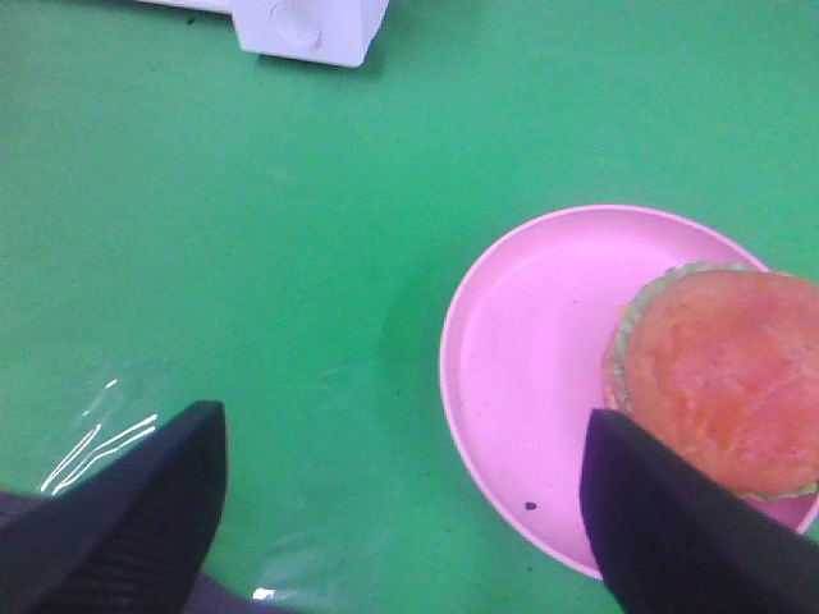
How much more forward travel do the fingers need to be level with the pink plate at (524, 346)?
Approximately 239 millimeters.
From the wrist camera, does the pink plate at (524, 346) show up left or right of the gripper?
Right.
